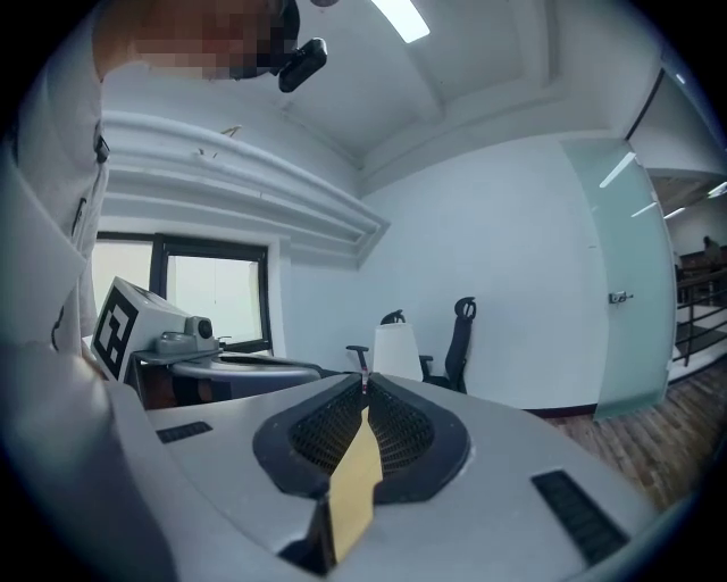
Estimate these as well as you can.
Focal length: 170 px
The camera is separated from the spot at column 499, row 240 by 115.4 cm.
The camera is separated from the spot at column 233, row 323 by 119.4 cm.
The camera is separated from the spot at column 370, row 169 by 198.3 cm.
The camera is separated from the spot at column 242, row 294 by 127.7 cm.
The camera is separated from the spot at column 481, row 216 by 123.0 cm.
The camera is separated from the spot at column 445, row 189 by 140.6 cm.
